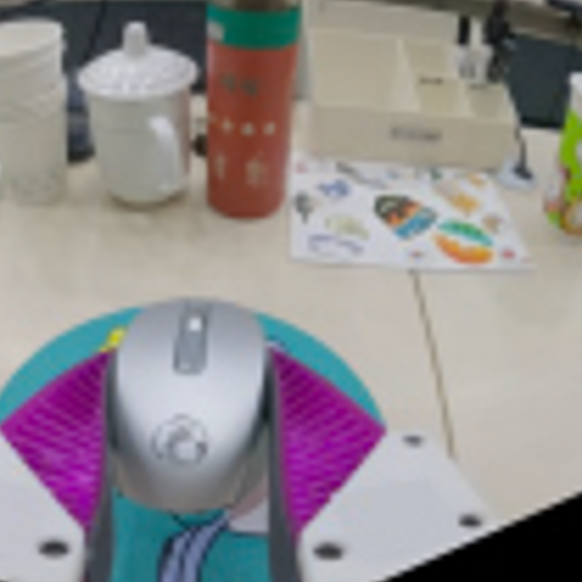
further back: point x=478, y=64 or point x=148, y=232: point x=478, y=64
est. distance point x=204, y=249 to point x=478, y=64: 35 cm
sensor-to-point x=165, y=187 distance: 36 cm
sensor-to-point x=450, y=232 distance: 40 cm
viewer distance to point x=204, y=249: 36 cm
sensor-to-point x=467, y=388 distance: 30 cm
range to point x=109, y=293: 31 cm
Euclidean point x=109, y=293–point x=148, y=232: 7 cm
